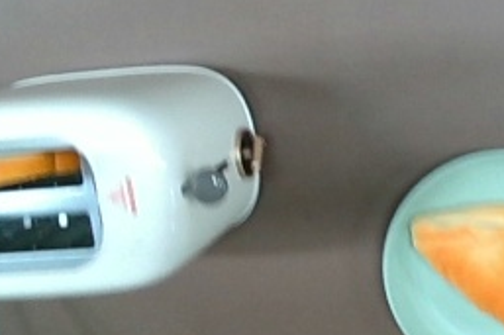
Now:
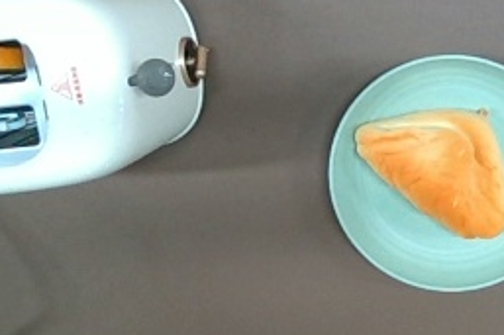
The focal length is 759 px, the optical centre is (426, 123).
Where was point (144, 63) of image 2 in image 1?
[196, 170]
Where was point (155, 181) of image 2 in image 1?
[211, 263]
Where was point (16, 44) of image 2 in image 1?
[74, 151]
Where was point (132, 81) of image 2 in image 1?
[185, 188]
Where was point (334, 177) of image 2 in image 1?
[388, 268]
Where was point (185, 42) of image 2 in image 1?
[241, 133]
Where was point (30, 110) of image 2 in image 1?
[86, 215]
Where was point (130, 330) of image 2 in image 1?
out of view
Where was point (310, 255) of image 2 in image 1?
out of view
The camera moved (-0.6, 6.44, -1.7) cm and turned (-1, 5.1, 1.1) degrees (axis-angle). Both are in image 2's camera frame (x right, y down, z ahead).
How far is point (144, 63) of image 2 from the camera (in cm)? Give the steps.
In image 1: (196, 170)
Lens distortion: small
With the camera's turn undone = (196, 170) rotated by (1, -5.1, -1.1) degrees = (121, 163)
Parallax in y = 163 - 63 = 100 px
Pixels from centre = 163 - 123 = 40 px
Depth = (focal length * move down - pixels from centre * move ahead) / parallax = (759 * 6.44 - 40 * (-1.7)) / 100 = (4887.96 - (-68)) / 100 = 4955.96 / 100 = 49.6 cm
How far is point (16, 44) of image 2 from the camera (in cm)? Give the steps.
In image 1: (74, 151)
Lens distortion: small
With the camera's turn undone = (74, 151) rotated by (1, -5.1, -1.1) degrees = (-11, 146)
Parallax in y = 146 - 44 = 102 px
Pixels from centre = 146 - 123 = 23 px
Depth = (focal length * move down - pixels from centre * move ahead) / parallax = (759 * 6.44 - 23 * (-1.7)) / 102 = (4887.96 - (-39.1)) / 102 = 4927.06 / 102 = 48.3 cm
